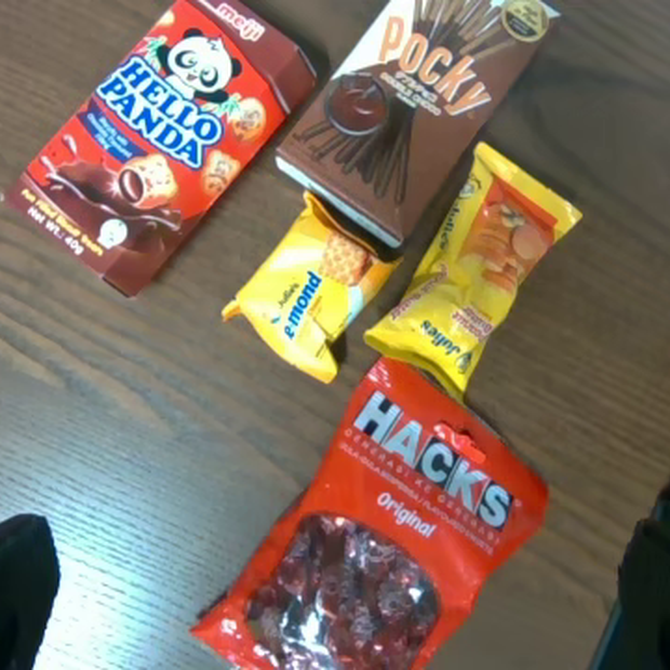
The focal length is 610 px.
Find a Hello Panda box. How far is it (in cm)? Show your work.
Position in the image: (120, 187)
Edges: (101, 81), (226, 187)
Apparent size = sqrt((226 - 101)^2 + (187 - 81)^2) = 164 px
Physical size ≈ 7.2 cm
Depth = focal length * physical size / apparent size = 610 * 7.2 / 164 = 26.8 cm
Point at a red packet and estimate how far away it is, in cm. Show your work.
Position in the image: (417, 510)
Edges: (299, 500), (467, 615)
Apparent size = sqrt((467 - 299)^2 + (615 - 500)^2) = 204 px
Physical size ≈ 9.5 cm
Depth = focal length * physical size / apparent size = 610 * 9.5 / 204 = 28.4 cm
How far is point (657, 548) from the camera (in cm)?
8.5
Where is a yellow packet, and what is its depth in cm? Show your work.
Position in the image: (509, 220)
Edges: (409, 362), (532, 177)
Apparent size = sqrt((532 - 409)^2 + (362 - 177)^2) = 222 px
Physical size ≈ 11.4 cm
Depth = focal length * physical size / apparent size = 610 * 11.4 / 222 = 31.3 cm
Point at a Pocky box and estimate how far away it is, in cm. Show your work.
Position in the image: (386, 131)
Edges: (356, 49), (475, 131)
Apparent size = sqrt((475 - 356)^2 + (131 - 49)^2) = 145 px
Physical size ≈ 7.2 cm
Depth = focal length * physical size / apparent size = 610 * 7.2 / 145 = 30.3 cm
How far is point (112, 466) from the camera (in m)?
0.299
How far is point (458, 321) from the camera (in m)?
0.288
